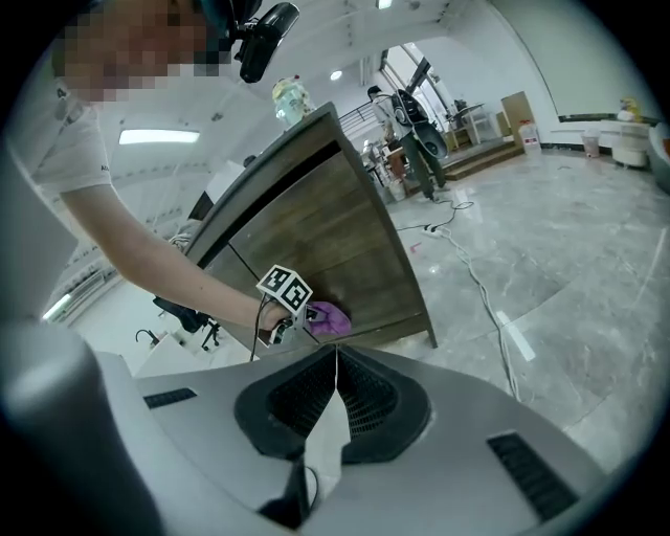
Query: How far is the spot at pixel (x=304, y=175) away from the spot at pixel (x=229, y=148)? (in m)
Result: About 3.874 m
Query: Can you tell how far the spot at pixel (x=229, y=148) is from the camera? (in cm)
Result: About 250.1 cm
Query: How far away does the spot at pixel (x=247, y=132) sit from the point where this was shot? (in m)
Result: About 2.355 m
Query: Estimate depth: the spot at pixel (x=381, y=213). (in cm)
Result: About 30.0 cm
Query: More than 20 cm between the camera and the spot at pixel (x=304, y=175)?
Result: Yes
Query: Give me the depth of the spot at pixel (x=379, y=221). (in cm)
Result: About 30.9 cm
